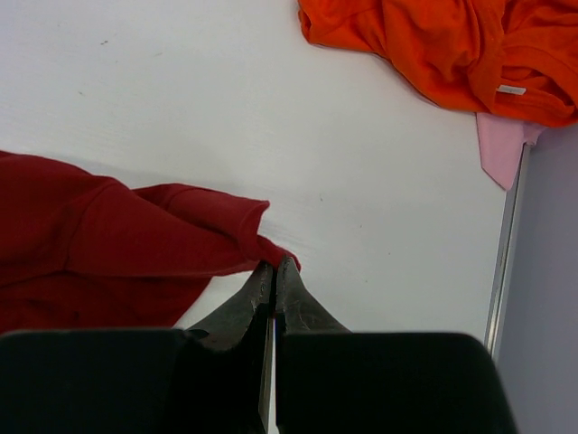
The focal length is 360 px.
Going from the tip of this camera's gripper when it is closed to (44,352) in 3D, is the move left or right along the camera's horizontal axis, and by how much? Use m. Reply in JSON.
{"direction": "left", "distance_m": 0.017}

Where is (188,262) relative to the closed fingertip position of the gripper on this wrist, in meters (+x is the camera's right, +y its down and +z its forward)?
(-0.059, 0.008, 0.076)

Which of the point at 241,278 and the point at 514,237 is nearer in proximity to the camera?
the point at 241,278

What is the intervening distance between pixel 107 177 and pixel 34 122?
0.09 metres

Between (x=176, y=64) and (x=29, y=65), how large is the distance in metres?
0.12

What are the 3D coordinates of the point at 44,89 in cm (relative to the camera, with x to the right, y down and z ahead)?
(-20.2, -10.6, 28.9)

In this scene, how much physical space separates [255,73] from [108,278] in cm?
22.5

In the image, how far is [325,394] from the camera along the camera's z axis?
30 mm

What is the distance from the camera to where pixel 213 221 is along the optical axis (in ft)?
0.71

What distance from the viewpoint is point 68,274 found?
0.26 meters

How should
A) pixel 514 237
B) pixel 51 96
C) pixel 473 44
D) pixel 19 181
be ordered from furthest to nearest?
pixel 514 237 → pixel 473 44 → pixel 51 96 → pixel 19 181

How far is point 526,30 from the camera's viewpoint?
1.194 ft

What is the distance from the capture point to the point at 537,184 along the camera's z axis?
1.462ft

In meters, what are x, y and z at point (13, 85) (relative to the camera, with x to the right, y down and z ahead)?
(-0.222, -0.108, 0.283)

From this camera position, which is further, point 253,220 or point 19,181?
point 19,181

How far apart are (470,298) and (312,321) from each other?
1.205 feet

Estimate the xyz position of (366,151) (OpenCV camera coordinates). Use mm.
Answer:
(78, -71, 370)

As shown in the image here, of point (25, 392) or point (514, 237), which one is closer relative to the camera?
point (25, 392)

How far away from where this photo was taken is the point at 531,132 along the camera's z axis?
0.44 meters

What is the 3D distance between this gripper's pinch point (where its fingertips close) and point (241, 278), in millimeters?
176

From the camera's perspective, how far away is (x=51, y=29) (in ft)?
0.97

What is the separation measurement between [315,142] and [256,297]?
0.28m

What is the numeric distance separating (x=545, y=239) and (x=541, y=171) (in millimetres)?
90

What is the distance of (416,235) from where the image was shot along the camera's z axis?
377mm

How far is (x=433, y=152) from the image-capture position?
39.5 cm

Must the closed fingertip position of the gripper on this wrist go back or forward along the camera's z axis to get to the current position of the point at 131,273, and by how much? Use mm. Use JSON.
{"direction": "forward", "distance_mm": 97}

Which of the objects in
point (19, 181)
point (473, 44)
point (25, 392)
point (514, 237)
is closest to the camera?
point (25, 392)
